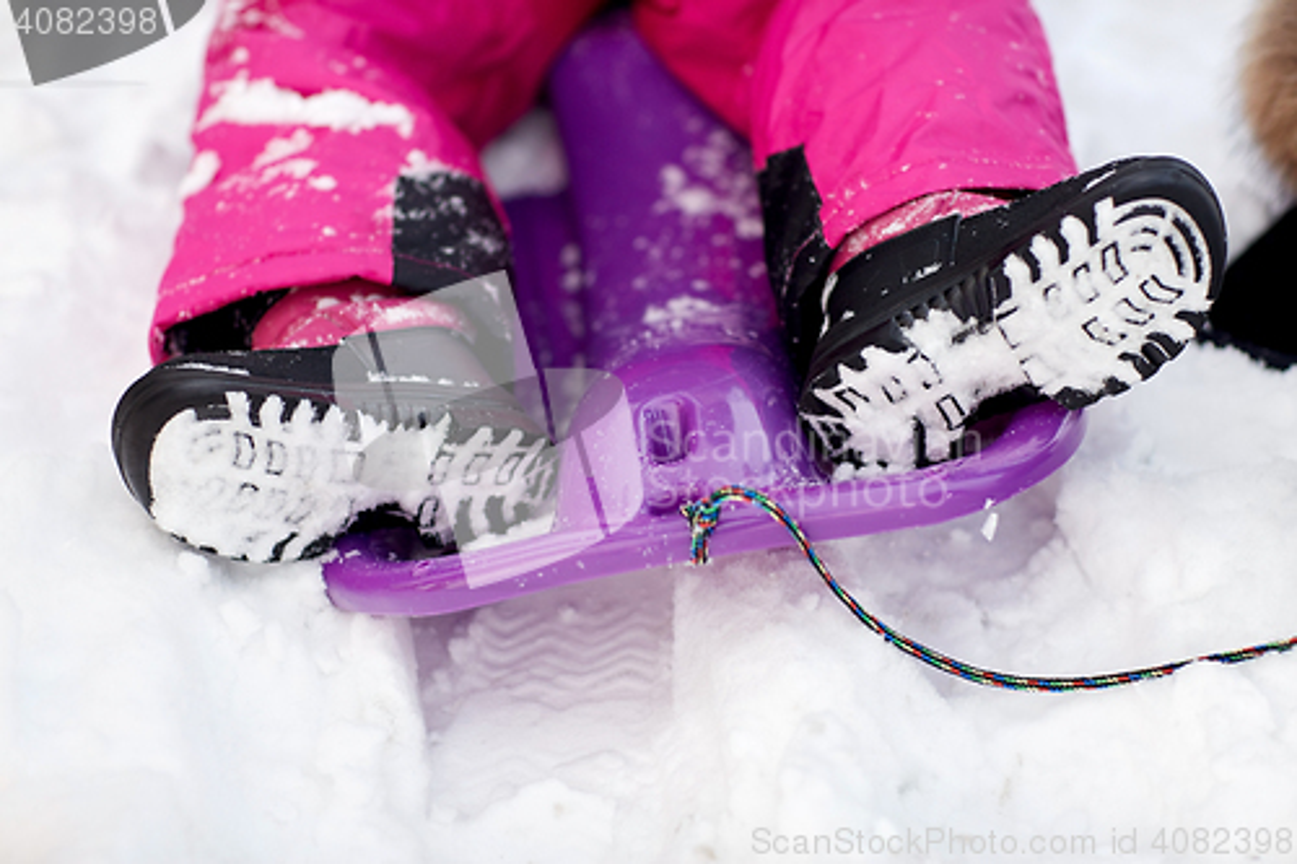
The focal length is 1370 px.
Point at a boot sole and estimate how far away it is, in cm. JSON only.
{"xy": [322, 455], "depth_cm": 56.3}
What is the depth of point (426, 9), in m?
0.717
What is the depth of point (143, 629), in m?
0.550
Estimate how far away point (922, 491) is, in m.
0.558
